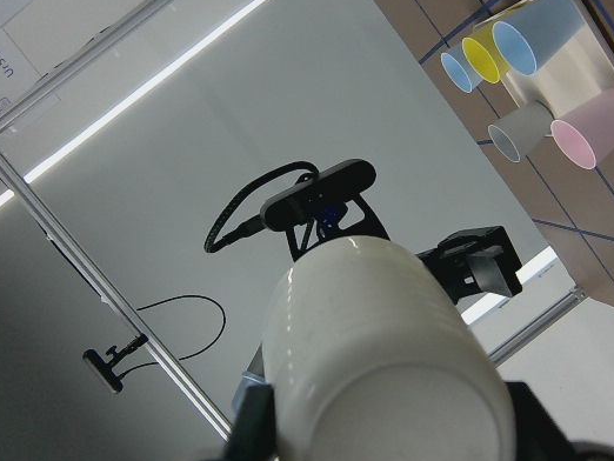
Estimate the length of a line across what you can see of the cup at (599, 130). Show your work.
Real size ≈ 6.4 cm
Endpoints: (584, 104), (611, 149)
Apparent size = √((611 - 584)² + (149 - 104)²) = 52 px
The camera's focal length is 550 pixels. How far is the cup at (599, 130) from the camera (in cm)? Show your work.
Distance = focal length · real size / apparent size = 550 · 6.4 / 52 = 67.7 cm
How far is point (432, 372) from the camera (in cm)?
12.9
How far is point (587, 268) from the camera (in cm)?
118.4
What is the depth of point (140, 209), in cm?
233.3
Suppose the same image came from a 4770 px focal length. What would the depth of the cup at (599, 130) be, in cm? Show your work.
Distance = focal length · real size / apparent size = 4770 · 6.4 / 52 = 587.1 cm
